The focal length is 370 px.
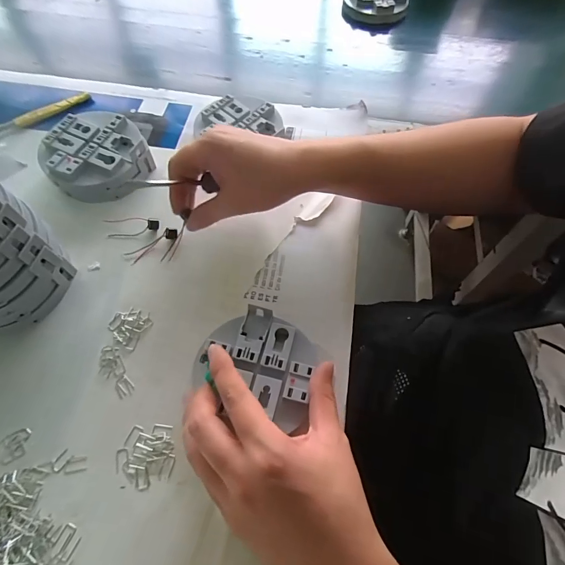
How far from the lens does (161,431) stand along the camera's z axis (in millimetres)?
294

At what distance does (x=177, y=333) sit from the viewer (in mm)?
332

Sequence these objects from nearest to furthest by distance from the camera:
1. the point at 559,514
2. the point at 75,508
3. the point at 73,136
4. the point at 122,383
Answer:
the point at 559,514 → the point at 75,508 → the point at 122,383 → the point at 73,136

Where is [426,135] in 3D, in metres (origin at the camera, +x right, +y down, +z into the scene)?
(0.132, -0.135, 0.340)

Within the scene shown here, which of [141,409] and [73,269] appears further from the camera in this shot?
[73,269]

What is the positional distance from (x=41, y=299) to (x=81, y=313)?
3.4 centimetres

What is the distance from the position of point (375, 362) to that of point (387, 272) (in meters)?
1.063

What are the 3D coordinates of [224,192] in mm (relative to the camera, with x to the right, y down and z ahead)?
(-51, -78, 321)

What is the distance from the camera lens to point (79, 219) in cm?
40.1

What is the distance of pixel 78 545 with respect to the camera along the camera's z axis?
0.258 m

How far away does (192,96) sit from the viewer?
481 mm

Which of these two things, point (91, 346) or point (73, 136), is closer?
point (91, 346)

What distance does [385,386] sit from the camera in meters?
0.388

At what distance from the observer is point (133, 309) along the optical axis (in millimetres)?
341

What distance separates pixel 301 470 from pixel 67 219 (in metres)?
0.347

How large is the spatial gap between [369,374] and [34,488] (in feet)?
1.006

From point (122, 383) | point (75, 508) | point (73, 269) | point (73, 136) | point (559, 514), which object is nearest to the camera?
point (559, 514)

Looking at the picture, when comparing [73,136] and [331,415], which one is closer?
[331,415]

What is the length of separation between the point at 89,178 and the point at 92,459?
26.0 cm

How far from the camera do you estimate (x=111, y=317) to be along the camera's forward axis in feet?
1.106

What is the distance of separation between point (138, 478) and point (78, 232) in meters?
0.259

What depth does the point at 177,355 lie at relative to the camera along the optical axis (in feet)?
1.061

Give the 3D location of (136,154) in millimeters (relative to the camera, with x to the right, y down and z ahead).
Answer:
(-153, -135, 390)
